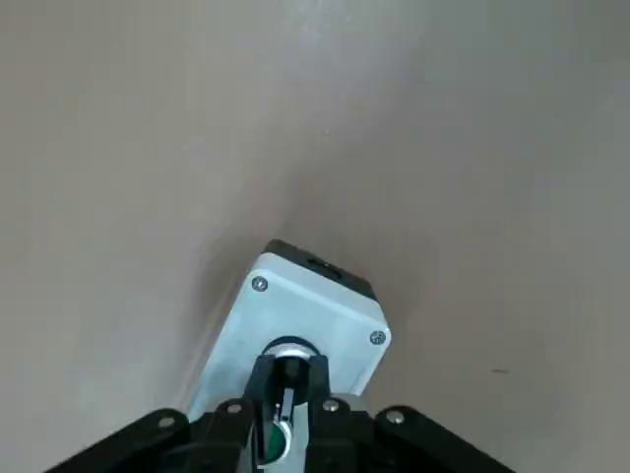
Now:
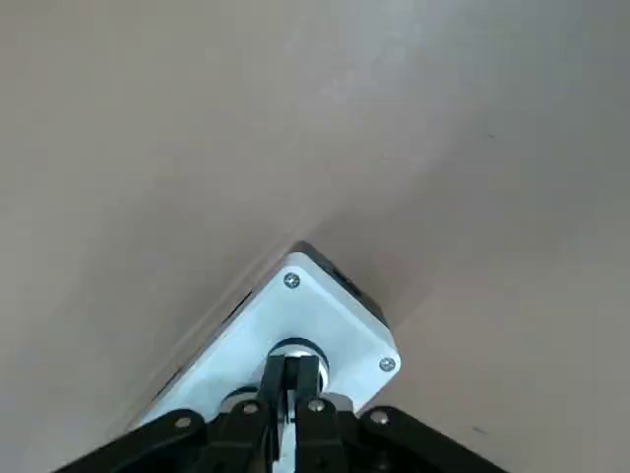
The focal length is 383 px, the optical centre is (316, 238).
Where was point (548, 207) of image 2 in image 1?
[506, 136]
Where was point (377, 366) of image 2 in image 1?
[368, 341]
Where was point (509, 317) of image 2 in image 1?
[498, 256]
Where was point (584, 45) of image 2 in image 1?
out of view
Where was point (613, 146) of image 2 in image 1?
[554, 56]
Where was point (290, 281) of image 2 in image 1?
[259, 285]
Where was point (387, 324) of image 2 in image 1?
[376, 297]
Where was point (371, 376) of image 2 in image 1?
[364, 353]
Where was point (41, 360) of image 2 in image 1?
[65, 421]
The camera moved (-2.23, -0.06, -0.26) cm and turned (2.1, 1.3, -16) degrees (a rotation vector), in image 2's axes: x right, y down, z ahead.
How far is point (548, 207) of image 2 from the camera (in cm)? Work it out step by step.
Same point in image 1: (506, 136)
Lens distortion: small
Without the rotation = (506, 136) rotated by (-2.1, -1.3, 16) degrees = (513, 206)
Shift in x = 513 - 548 = -35 px
Pixels from centre = 513 - 316 = 197 px
Depth = (focal length * move right - pixels from centre * move ahead) / shift = (383 * (-2.23) - 197 * (-0.26)) / (-35) = (-854.09 - (-51.22)) / (-35) = -802.87 / (-35) = 22.9 cm
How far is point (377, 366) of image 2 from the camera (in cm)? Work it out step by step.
Same point in image 1: (368, 341)
Lens distortion: small
Without the rotation = (368, 341) rotated by (-2.1, -1.3, 16) degrees = (327, 365)
Shift in x = 327 - 377 = -50 px
Pixels from centre = 327 - 316 = 11 px
Depth = (focal length * move right - pixels from centre * move ahead) / shift = (383 * (-2.23) - 11 * (-0.26)) / (-50) = (-854.09 - (-2.86)) / (-50) = -851.23 / (-50) = 17.0 cm
